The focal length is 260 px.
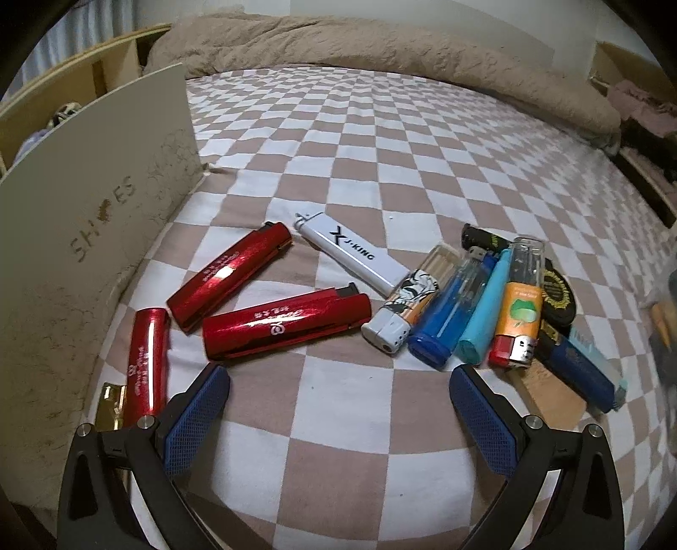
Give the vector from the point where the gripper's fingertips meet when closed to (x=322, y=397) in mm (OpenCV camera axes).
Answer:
(-9, 8, -26)

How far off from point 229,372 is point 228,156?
21.6cm

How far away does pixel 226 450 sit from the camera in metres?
0.085

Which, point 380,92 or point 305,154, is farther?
point 380,92

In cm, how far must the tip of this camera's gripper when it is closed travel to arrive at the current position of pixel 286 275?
5.5

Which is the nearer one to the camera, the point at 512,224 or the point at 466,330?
the point at 466,330

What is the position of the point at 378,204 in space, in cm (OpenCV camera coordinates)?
(2.8, -6.3, 18.1)

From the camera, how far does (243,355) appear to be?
0.111m

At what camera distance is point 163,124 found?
130 millimetres

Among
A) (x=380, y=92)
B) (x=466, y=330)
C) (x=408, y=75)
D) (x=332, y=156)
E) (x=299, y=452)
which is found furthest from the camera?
(x=408, y=75)

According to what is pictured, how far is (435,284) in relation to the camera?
0.439 ft

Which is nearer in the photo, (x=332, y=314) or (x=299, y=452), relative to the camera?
(x=299, y=452)

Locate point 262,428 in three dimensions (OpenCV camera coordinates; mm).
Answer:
(-32, 56, 93)

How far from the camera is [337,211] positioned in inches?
6.84

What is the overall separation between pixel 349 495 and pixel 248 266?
0.119 meters

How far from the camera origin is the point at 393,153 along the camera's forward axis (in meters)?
0.238

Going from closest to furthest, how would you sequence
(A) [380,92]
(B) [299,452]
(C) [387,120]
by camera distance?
(B) [299,452] → (C) [387,120] → (A) [380,92]

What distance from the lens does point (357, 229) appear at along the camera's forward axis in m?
0.164

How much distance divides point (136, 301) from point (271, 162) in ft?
0.533

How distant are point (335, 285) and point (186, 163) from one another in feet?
0.565

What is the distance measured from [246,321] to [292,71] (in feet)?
2.496

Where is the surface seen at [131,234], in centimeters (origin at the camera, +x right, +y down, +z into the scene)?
(-13.9, -3.8, 13.0)

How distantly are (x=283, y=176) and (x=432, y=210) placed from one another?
0.122 metres

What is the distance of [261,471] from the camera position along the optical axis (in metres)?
0.082

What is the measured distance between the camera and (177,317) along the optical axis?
0.370 ft

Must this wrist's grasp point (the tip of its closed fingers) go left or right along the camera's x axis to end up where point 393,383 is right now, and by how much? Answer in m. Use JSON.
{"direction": "right", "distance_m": 0.022}

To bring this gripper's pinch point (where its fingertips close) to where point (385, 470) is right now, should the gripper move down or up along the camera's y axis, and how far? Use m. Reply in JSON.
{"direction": "down", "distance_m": 0.035}
